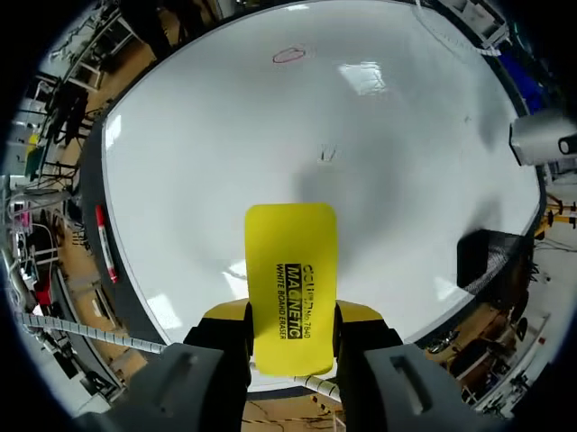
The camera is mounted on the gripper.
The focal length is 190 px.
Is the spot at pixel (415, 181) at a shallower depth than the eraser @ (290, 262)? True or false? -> False.
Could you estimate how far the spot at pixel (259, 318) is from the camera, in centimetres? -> 8.7 cm.
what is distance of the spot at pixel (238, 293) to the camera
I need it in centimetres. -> 19.9 cm.
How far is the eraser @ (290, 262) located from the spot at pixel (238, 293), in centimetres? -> 14.1 cm.
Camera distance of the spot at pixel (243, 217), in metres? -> 0.193 m.
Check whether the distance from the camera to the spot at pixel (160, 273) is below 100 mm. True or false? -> False.
